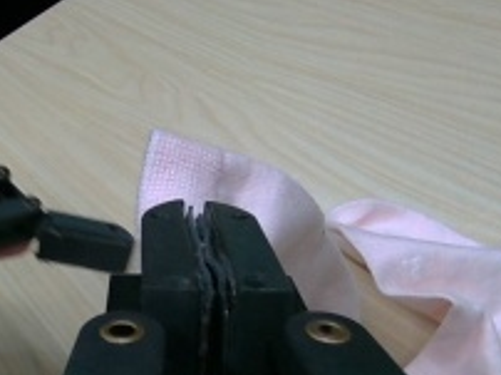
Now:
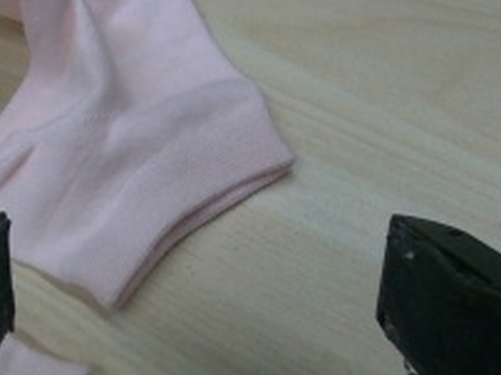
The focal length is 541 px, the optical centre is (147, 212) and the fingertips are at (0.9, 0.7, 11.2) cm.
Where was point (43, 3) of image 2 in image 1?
[464, 320]
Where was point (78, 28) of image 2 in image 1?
[483, 339]
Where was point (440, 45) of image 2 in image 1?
out of view
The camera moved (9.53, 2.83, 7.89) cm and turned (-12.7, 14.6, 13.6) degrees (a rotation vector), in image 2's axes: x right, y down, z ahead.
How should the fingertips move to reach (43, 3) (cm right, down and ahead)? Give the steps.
In image 1: (464, 320)
Lens distortion: small
Without the rotation = (464, 320) rotated by (12.7, -14.6, -13.6) degrees = (300, 141)
Disparity in x = 300 − 43 = 257 px
Pixels from centre = 300 − 147 = 153 px
Depth = (focal length × move right − pixels from centre × move ahead) ÷ disparity = (541 × 9.53 − 153 × 7.89) ÷ 257 = (5155.73 − 1207.17) ÷ 257 = 3948.56 ÷ 257 = 15.4 cm
Right of the camera = (x − centre x) × depth ÷ focal length = (43 − 147) × 15.4 ÷ 541 = -3.0 cm
Down from the camera = (y − centre y) × depth ÷ focal length = (3 − 212) × 15.4 ÷ 541 = -5.9 cm
Offset = (right, down, depth) − fingertips = (-3.0, -5.9, 15.4) − (0.9, 0.7, 11.2) = (-3.9, -6.6, 4.2) cm
Is that point where the fingertips would close? no
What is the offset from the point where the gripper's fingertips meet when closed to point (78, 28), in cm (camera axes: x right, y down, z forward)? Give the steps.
In image 1: (483, 339)
Lens distortion: small
Without the rotation = (483, 339) rotated by (12.7, -14.6, -13.6) degrees = (317, 153)
Disparity in x = 317 − 78 = 239 px
Pixels from centre = 317 − 147 = 170 px
Depth = (focal length × move right − pixels from centre × move ahead) ÷ disparity = (541 × 9.53 − 170 × 7.89) ÷ 239 = (5155.73 − 1341.3) ÷ 239 = 3814.43 ÷ 239 = 16.0 cm
Right of the camera = (x − centre x) × depth ÷ focal length = (78 − 147) × 16.0 ÷ 541 = -2.0 cm
Down from the camera = (y − centre y) × depth ÷ focal length = (28 − 212) × 16.0 ÷ 541 = -5.4 cm
Offset = (right, down, depth) − fingertips = (-2.0, -5.4, 16.0) − (0.9, 0.7, 11.2) = (-2.9, -6.1, 4.8) cm
Is that point where the fingertips would close? no
